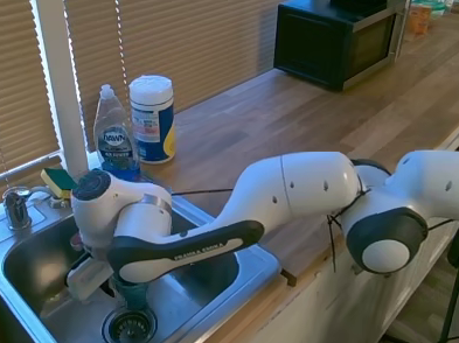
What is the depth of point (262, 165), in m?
0.765
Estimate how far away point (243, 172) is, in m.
0.776
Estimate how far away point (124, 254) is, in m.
0.744
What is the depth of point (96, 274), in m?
0.925
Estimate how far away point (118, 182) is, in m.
0.813
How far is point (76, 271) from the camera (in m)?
0.877
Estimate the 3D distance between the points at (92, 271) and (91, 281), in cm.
2.5
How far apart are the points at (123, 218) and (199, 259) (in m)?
0.145
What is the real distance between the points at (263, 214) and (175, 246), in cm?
14.6
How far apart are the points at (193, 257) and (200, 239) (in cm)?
4.0
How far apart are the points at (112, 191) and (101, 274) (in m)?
0.235
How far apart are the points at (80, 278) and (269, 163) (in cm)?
42.1
